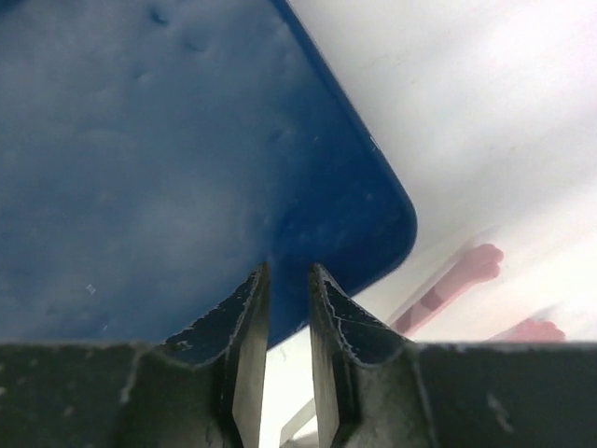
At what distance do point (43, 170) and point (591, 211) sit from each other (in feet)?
0.886

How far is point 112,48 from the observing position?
0.136m

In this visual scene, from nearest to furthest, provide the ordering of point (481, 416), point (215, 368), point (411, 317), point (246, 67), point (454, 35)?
1. point (481, 416)
2. point (215, 368)
3. point (246, 67)
4. point (454, 35)
5. point (411, 317)

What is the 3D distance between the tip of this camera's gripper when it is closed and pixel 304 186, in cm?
3.2

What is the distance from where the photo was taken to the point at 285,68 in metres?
0.139

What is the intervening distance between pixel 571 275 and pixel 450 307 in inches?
2.85

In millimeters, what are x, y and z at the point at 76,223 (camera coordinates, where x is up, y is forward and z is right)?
(0, 151, -84)

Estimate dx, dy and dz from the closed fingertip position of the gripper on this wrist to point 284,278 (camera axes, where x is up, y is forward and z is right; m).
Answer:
(-0.005, 0.017, -0.002)

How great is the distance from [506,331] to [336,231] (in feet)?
0.504

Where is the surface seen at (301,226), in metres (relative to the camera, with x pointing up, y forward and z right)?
(-0.001, 0.158, 0.001)

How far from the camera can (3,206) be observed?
0.150m

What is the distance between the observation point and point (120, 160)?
0.478 feet

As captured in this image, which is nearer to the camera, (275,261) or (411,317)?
(275,261)

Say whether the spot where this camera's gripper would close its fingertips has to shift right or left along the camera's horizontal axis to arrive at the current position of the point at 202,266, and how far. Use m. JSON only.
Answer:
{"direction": "left", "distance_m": 0.034}

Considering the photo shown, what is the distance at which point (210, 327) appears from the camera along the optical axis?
0.086 m

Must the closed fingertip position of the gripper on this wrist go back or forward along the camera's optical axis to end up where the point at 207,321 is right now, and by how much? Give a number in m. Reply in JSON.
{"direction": "back", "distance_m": 0.059}

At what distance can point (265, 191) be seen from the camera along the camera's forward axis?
0.151 m

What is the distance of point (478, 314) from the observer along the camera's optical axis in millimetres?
242

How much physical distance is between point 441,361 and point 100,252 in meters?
0.149

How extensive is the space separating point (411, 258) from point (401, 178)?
0.151 feet

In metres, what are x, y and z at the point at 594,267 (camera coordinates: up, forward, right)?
(-0.025, 0.235, 0.172)

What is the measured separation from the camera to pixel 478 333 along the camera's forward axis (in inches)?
9.67

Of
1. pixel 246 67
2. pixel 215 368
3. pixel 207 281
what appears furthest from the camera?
pixel 207 281

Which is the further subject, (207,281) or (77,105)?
(207,281)

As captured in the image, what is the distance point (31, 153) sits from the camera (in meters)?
0.145

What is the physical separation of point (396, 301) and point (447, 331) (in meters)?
0.038

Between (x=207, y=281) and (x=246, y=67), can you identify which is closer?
(x=246, y=67)
